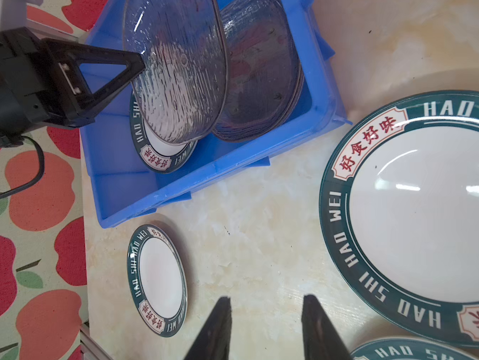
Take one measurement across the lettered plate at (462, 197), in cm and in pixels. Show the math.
Physical size ≈ 17.6 cm
Opposite edges: (461, 91), (461, 345)
Size in the image = 345 − 91 = 254 px
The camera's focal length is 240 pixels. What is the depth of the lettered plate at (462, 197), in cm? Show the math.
Depth = focal length × physical size ÷ size in the image = 240 × 17.6 ÷ 254 = 16.6 cm
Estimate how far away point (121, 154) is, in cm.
38.1
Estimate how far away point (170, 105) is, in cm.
24.2
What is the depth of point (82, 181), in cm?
67.6
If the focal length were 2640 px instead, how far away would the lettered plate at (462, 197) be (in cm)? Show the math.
Depth = focal length × physical size ÷ size in the image = 2640 × 17.6 ÷ 254 = 182.9 cm
